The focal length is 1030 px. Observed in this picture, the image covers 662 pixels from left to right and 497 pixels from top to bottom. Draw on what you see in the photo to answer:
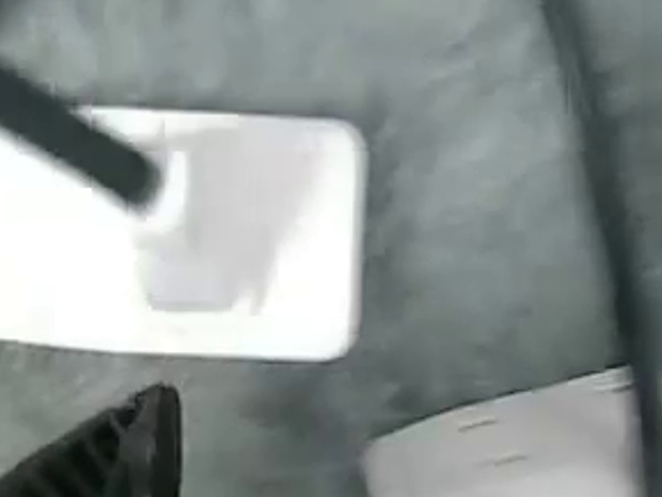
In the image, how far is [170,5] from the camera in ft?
0.45

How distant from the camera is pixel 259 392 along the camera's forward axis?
155mm

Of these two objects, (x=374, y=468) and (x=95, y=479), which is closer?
(x=95, y=479)

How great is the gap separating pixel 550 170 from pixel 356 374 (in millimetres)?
41

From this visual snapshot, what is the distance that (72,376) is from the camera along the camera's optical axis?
0.492ft

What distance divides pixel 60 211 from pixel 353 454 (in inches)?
2.44

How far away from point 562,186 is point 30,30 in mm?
78

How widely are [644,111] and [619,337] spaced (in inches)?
1.36

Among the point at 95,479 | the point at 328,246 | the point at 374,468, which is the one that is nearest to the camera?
the point at 95,479

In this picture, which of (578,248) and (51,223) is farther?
(578,248)

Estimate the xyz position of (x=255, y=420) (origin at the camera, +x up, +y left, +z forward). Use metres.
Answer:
(-0.026, 0.012, 0.156)

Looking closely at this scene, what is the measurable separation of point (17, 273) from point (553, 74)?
78 millimetres

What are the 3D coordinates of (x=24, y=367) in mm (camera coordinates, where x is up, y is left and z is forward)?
(-17, 45, 148)

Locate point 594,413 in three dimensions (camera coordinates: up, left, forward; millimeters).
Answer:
(-24, -38, 152)

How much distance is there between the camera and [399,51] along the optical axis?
0.469ft

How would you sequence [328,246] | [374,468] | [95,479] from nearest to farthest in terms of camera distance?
[95,479]
[328,246]
[374,468]

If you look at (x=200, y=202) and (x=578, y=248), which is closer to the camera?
(x=200, y=202)

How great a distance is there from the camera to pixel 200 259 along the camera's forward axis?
132 millimetres

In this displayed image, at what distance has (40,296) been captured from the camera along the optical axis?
13.0 centimetres

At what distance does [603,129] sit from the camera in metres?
0.15

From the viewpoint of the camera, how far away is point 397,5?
0.462 feet

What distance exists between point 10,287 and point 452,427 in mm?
69

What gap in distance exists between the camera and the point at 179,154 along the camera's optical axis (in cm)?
12.9
